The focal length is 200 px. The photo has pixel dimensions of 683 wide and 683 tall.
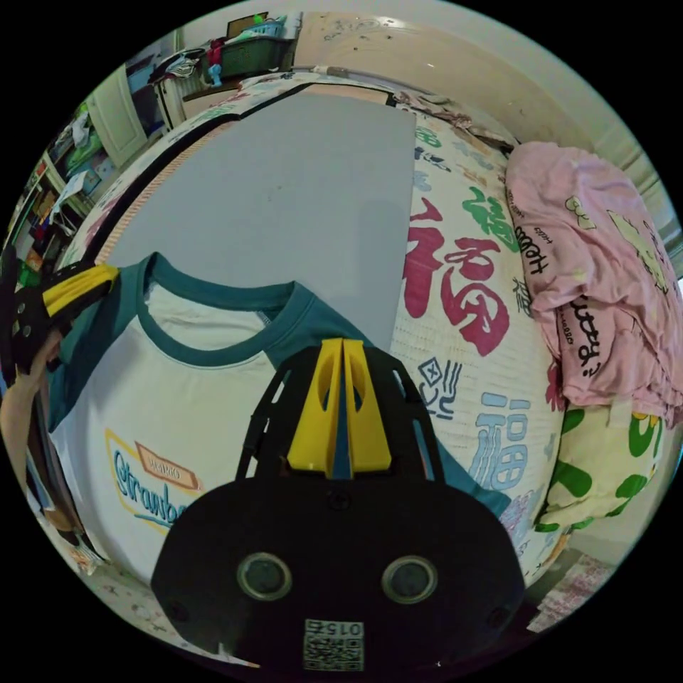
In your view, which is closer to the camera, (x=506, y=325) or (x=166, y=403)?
(x=166, y=403)

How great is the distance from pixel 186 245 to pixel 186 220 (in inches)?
2.17

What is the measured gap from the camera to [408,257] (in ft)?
0.75

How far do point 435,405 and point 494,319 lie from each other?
0.518ft

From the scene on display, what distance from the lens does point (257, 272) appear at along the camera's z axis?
20.0 centimetres

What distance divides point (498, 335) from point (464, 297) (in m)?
0.08

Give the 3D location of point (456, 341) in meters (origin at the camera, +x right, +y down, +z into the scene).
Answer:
(0.143, -0.010, 0.217)

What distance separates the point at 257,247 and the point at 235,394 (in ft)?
0.54

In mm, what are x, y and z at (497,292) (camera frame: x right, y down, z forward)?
(243, -87, 242)

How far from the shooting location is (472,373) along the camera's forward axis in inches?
8.39

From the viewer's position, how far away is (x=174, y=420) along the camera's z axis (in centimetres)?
15.9

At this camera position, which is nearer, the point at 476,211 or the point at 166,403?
the point at 166,403

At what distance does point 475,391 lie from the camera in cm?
21.0

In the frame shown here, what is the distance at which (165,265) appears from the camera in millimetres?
187

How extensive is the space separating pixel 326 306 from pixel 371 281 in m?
0.06

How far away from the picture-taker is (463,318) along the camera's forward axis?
22.3cm

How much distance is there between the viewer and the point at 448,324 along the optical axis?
219mm

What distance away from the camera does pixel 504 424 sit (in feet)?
0.69

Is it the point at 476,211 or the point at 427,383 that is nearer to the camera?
the point at 427,383

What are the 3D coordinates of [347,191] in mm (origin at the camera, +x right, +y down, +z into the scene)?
(14, -228, 239)

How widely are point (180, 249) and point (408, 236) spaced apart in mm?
304
